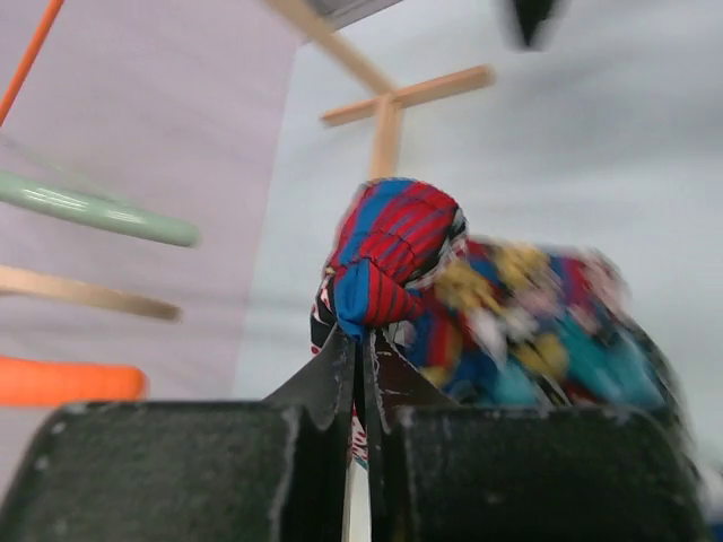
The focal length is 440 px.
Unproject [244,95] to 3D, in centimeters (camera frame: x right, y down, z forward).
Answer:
(-19.2, -28.9, 72.2)

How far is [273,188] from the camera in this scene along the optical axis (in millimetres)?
749

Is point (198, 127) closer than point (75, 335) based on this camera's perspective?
No

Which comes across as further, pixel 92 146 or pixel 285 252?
pixel 285 252

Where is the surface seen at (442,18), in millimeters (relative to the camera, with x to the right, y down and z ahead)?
(108, -337, 583)

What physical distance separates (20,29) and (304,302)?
0.460m

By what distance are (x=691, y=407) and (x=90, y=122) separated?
0.700 metres

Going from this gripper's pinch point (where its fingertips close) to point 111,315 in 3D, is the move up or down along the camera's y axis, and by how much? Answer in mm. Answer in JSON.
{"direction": "down", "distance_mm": 41}

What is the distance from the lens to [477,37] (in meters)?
0.540

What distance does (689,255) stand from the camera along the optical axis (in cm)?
35.9

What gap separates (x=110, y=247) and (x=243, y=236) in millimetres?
207

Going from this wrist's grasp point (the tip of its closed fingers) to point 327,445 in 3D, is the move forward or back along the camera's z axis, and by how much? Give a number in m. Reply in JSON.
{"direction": "back", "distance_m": 0.105}

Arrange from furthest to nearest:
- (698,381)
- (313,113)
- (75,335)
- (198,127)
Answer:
1. (313,113)
2. (198,127)
3. (75,335)
4. (698,381)

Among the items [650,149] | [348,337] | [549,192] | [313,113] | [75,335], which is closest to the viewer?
[348,337]

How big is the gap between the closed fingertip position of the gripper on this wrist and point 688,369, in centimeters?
33.4

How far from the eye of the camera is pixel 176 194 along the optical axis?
25.10 inches

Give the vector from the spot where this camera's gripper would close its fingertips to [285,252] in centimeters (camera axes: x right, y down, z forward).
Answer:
(-11.9, -4.7, 54.7)

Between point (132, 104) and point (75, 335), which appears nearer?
point (75, 335)

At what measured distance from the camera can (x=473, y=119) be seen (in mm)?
521

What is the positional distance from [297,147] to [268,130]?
0.239 feet

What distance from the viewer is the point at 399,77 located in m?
0.612

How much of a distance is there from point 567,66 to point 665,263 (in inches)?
9.14

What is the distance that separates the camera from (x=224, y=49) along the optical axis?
692mm

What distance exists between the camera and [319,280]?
24.97 inches

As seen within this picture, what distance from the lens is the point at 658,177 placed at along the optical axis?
1.264 feet

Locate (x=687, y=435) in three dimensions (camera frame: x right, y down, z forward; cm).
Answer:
(25.5, 12.9, 33.7)

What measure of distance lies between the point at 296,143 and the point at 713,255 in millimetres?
586
